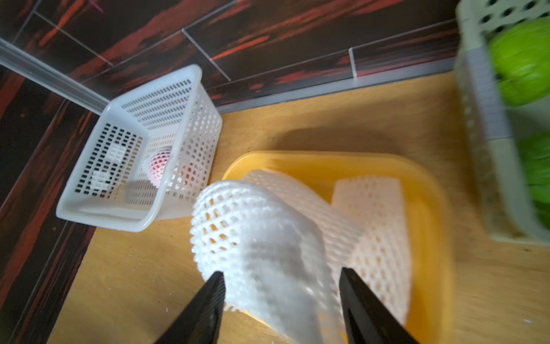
### With x growing to the right, is centre_x minus the green basket located at 484,17's x greater than zero?
A. no
B. yes
A.

### To slip past the green basket located at 484,17 without contact, should the gripper travel along the left or right part of the frame?
A. right
B. left
B.

